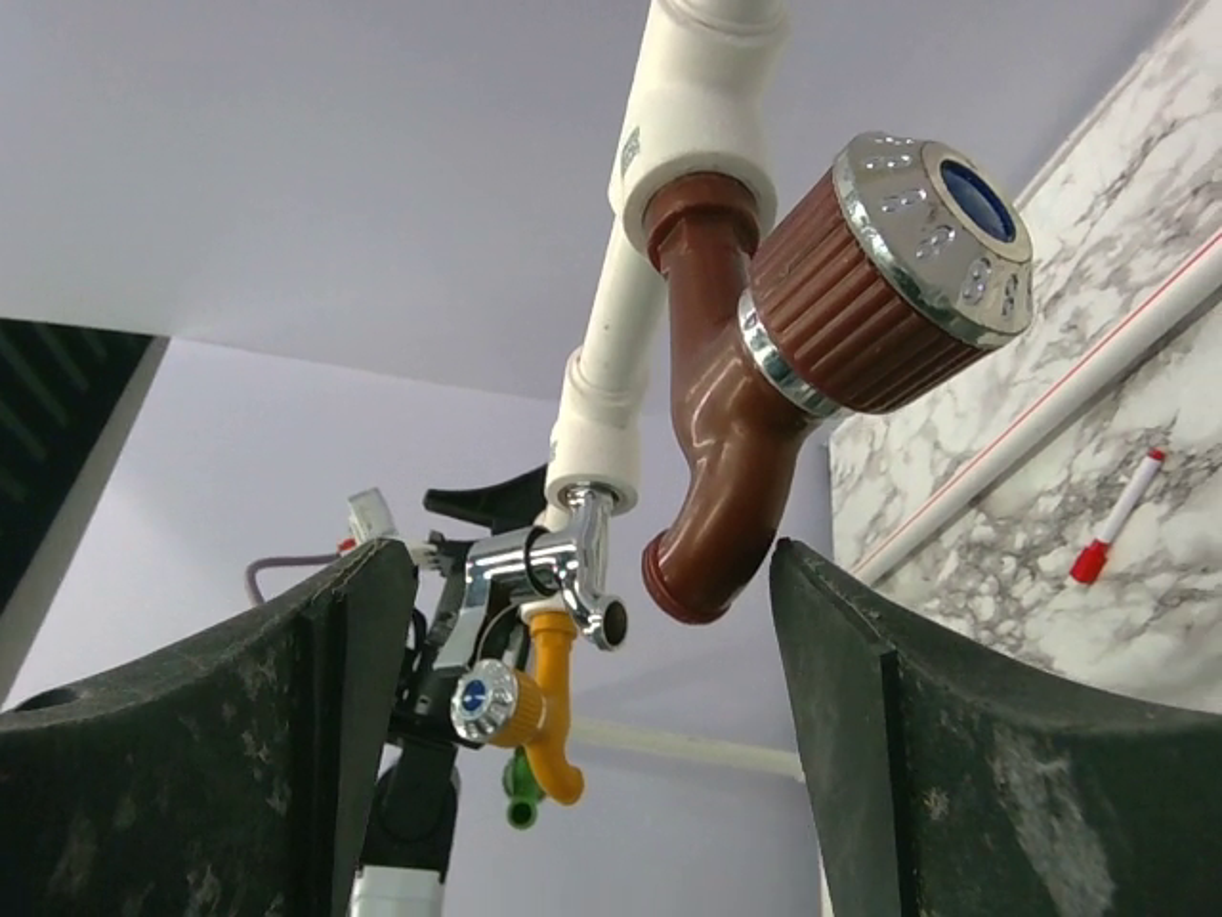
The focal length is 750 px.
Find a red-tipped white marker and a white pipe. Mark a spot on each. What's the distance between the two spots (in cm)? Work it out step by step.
Red-tipped white marker: at (1093, 558), depth ≈ 51.7 cm
White pipe: at (1194, 281), depth ≈ 47.9 cm
Gap in the image plane ≈ 18.9 cm
Depth gap = 51.7 − 47.9 = 3.8 cm
Distance = √(gap in the image plane² + depth gap²) = √(18.9² + 3.8²) = 19.3 cm
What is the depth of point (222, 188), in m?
0.771
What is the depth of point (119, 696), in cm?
7.5
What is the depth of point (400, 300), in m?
0.906
